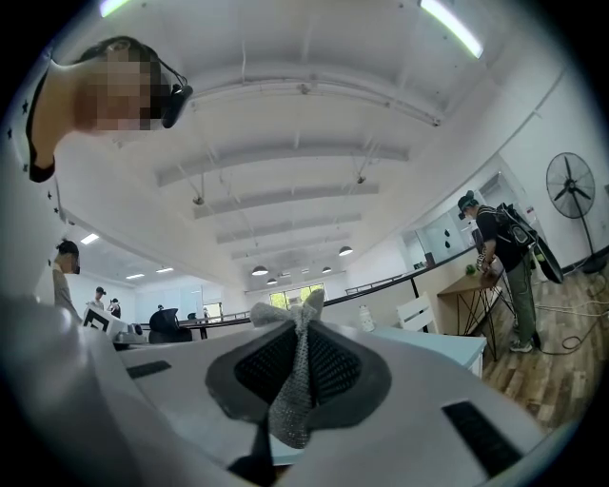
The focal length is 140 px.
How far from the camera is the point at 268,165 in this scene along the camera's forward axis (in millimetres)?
2580

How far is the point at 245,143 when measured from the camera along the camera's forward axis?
2.036m

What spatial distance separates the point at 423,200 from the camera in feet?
9.847

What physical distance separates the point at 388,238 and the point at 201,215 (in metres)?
5.769

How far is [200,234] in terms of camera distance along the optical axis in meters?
3.662

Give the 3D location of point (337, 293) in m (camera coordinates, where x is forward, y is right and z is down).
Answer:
(6.327, 1.461, 2.114)

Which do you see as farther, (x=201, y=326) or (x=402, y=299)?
(x=402, y=299)

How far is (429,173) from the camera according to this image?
8.649ft

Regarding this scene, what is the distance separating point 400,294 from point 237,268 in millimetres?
6265

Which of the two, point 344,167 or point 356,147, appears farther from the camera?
point 344,167

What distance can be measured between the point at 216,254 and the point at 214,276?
0.778m

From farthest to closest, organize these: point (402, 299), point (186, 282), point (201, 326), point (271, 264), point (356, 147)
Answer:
point (271, 264), point (186, 282), point (356, 147), point (402, 299), point (201, 326)

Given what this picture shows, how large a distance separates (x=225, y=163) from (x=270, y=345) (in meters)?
2.977

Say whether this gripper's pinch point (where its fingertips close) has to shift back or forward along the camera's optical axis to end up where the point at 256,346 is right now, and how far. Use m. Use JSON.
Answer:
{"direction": "back", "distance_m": 0.041}

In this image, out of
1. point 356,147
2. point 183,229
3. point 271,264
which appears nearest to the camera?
point 356,147

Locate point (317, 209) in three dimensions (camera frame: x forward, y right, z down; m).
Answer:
(4.572, 0.386, -1.237)

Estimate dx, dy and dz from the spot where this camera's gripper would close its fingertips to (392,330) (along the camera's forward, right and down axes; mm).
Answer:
(639, 554, 470)

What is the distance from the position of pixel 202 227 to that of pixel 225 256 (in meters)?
1.666

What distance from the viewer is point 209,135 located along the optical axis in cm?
166.5

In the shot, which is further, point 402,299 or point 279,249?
point 279,249

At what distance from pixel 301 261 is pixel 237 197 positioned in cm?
431.6

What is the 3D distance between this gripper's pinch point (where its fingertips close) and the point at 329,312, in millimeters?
987

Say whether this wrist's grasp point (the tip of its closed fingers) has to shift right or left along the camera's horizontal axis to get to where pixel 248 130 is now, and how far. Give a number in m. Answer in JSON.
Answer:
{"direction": "left", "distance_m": 0.908}

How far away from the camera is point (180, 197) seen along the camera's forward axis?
248.6 cm

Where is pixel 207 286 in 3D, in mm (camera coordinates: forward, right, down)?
(4717, -3699, 1489)

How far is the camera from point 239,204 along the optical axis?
343.9 cm

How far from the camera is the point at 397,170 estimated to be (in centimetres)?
341.2
